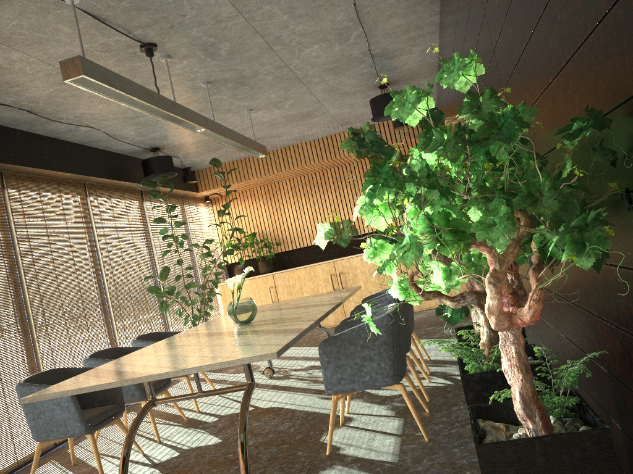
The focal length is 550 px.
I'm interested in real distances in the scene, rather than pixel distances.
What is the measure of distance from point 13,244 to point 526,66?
5.57 meters

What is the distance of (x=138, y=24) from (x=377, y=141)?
3414mm

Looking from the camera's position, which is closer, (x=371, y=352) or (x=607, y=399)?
(x=607, y=399)

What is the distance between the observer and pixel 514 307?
148cm

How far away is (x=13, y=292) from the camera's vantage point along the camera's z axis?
577 cm

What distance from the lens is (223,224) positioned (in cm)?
1158

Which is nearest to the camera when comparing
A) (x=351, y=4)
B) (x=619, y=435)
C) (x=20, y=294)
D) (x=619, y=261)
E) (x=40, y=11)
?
(x=619, y=261)

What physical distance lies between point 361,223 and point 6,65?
7.43m

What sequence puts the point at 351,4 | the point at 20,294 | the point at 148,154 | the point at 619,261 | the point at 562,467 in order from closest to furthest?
the point at 562,467 < the point at 619,261 < the point at 351,4 < the point at 20,294 < the point at 148,154

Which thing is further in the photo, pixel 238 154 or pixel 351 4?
pixel 238 154

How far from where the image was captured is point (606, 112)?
1.49m

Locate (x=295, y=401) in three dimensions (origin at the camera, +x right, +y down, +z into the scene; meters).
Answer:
(-0.22, 1.71, 5.69)

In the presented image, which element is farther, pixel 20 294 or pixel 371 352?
pixel 20 294

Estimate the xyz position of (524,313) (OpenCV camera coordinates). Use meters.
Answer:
(0.54, 0.20, 1.42)

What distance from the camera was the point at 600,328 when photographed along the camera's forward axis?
2.06 meters

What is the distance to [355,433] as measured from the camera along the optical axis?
170 inches

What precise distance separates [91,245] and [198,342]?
3378 millimetres

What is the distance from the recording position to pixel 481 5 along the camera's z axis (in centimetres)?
301

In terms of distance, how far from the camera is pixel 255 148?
690 cm

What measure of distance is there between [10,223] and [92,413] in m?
2.50

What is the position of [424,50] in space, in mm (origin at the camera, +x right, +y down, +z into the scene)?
(1260, -2172, 6367)

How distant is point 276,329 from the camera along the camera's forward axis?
14.3 feet

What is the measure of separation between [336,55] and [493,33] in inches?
128
